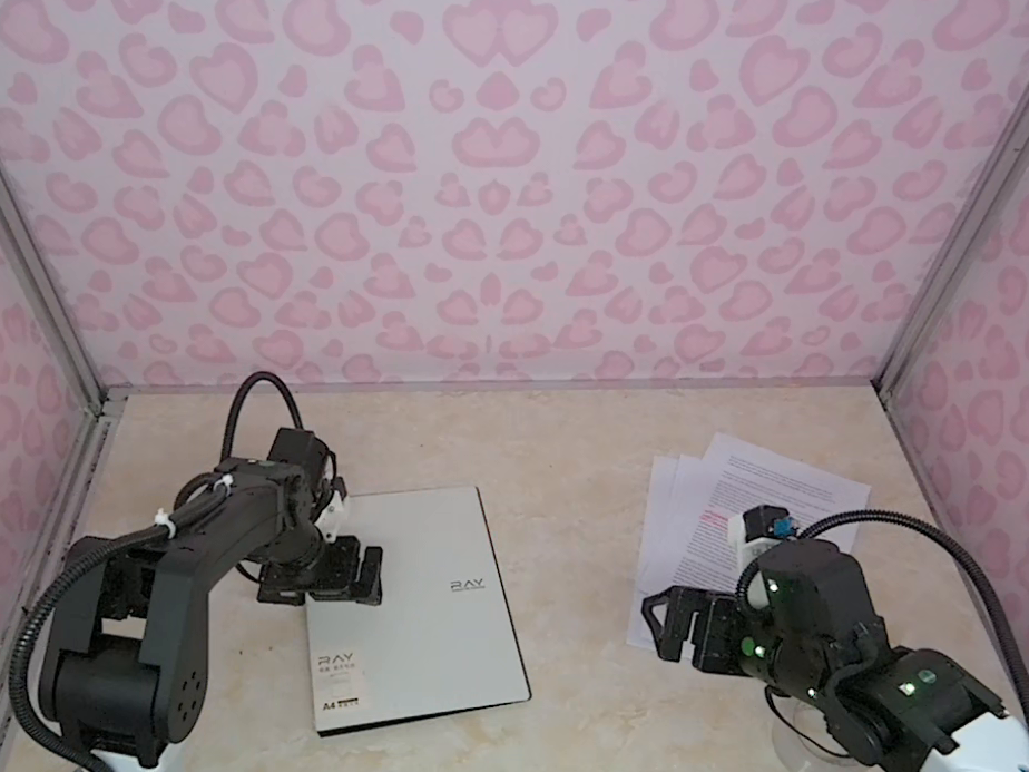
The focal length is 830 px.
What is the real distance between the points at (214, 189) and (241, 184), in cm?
3.6
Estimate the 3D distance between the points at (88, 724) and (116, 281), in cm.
73.6
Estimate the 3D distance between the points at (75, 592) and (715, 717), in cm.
68.3
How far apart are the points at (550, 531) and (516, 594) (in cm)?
10.5
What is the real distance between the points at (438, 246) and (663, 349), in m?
0.373
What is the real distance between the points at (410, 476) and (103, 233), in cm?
50.0
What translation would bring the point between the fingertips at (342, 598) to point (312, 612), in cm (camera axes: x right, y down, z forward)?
-3.5, 1.5, -0.3
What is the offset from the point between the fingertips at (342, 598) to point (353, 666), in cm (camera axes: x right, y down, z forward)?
1.9, 6.7, -5.5
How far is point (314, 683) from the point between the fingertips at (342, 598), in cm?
10.7
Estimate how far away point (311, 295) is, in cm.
113.7
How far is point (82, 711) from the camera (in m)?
0.537
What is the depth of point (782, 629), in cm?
62.6
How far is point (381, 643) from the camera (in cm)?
96.0
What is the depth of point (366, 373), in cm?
124.6
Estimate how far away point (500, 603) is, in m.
1.000
